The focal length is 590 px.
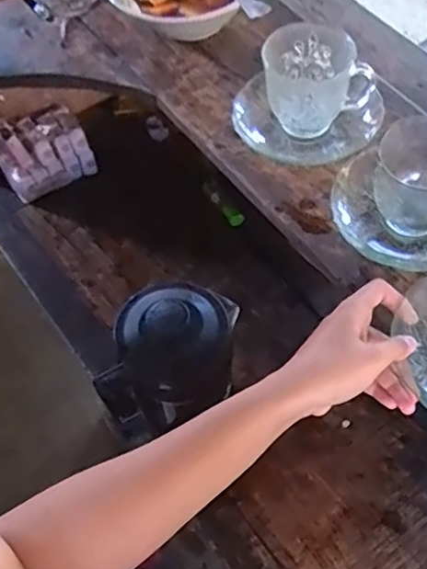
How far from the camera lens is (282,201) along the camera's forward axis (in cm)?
54.5

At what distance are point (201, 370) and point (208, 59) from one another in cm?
36.9

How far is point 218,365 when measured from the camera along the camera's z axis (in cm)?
47.5

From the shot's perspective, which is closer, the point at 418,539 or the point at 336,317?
the point at 336,317

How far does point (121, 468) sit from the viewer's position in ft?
1.256

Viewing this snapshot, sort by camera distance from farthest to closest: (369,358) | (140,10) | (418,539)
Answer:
(140,10)
(418,539)
(369,358)

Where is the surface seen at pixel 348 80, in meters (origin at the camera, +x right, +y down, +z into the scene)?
(0.122, -0.179, 0.540)

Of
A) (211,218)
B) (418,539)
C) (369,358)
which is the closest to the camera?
(369,358)

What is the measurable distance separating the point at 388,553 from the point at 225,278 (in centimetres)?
34.9

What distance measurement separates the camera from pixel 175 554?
53.56 inches

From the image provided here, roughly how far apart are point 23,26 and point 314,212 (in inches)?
16.55

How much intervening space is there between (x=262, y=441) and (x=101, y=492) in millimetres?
111

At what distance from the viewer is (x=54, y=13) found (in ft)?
2.357

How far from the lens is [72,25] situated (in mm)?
718

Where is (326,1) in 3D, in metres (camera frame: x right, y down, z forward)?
(0.179, -0.429, 0.952)

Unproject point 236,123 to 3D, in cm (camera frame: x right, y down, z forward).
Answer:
(2.5, -15.0, 58.3)

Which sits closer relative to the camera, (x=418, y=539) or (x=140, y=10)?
(x=418, y=539)

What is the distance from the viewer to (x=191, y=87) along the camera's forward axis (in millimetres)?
654

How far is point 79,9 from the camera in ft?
2.376

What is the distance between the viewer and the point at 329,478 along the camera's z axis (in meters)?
0.539

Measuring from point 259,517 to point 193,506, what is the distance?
0.523ft

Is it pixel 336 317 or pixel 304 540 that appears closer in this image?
pixel 336 317

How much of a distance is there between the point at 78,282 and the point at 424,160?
39.2 centimetres
